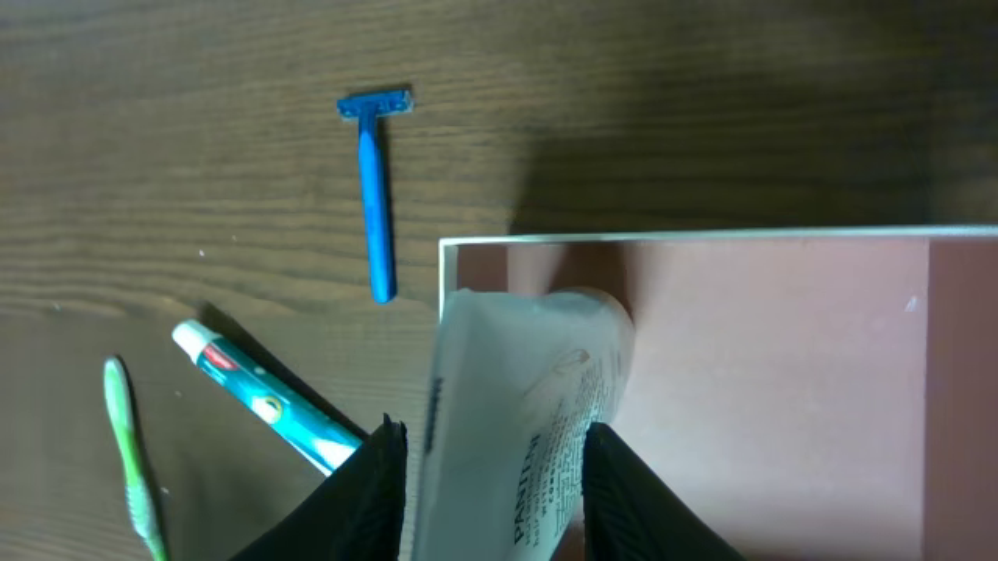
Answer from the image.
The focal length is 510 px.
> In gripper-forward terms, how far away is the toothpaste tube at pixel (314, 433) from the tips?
Estimated 15.0cm.
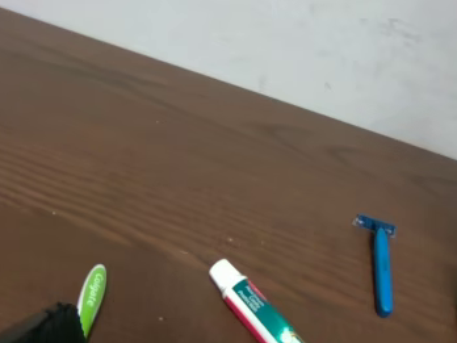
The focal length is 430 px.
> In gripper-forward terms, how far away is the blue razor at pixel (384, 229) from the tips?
Estimated 26.7cm.
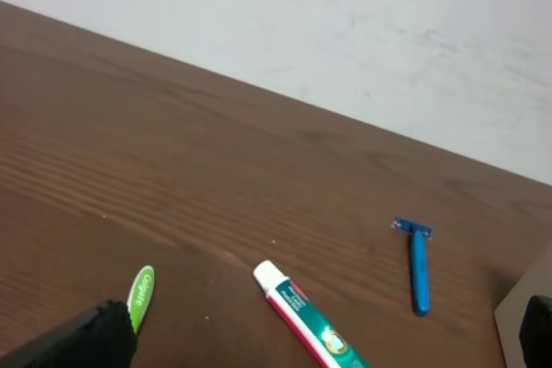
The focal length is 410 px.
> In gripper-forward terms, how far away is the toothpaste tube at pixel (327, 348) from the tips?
Estimated 11.6cm.
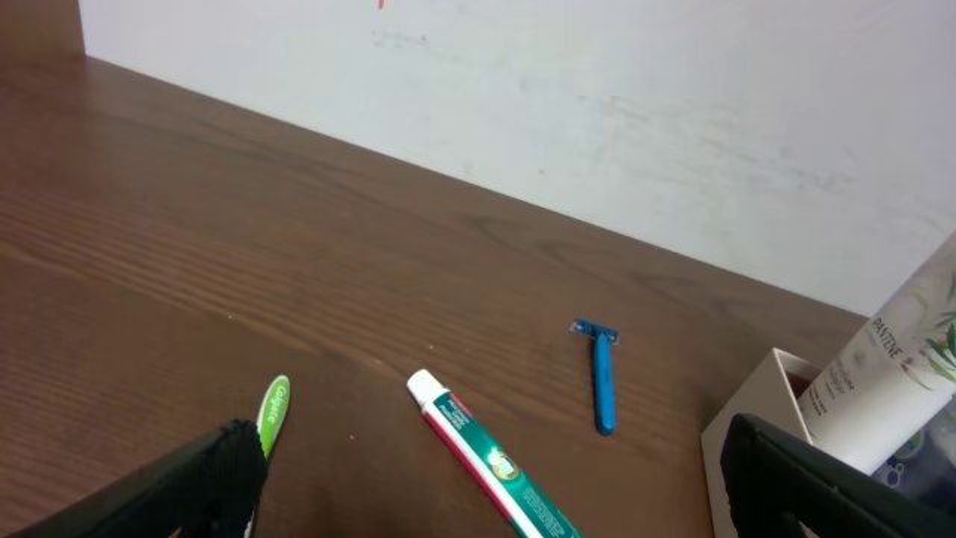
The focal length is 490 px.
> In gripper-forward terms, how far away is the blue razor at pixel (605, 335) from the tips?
Estimated 26.7cm.
